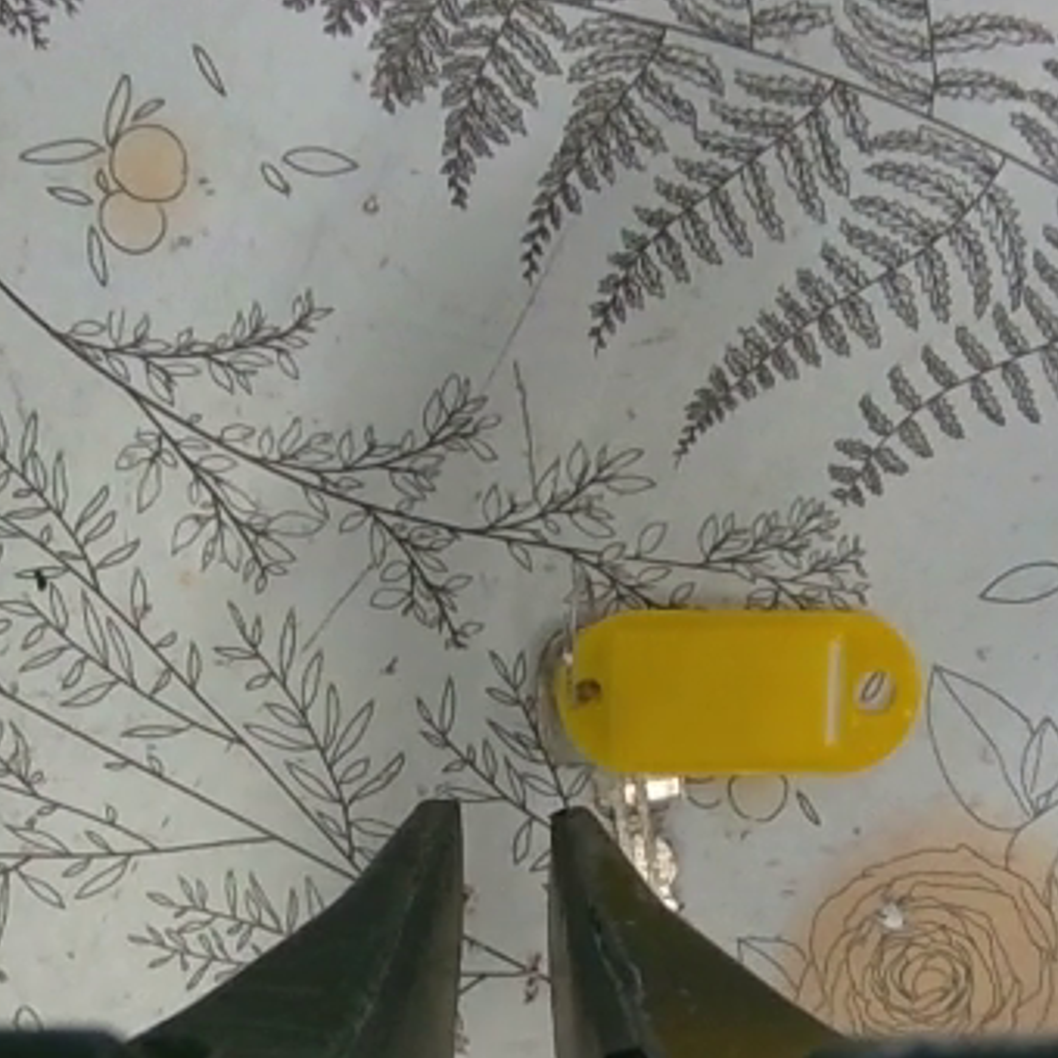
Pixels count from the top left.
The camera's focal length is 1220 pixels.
* **the yellow-orange key actual length:** 1.9 inches
* **camera range to the yellow-orange key:** 6.1 inches
* **the yellow-orange key breadth:** 0.8 inches
